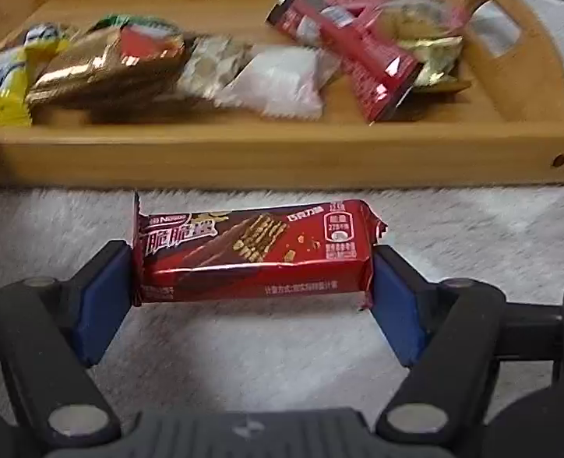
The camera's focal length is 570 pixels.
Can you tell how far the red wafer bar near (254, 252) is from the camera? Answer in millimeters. 144 mm.
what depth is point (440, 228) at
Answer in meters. 0.209 m.
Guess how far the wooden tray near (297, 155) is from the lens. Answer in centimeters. 21.3 cm.
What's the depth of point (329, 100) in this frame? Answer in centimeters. 26.7 cm.
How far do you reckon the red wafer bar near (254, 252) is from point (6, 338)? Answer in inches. 3.0 in.
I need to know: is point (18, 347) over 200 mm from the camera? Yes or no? No.
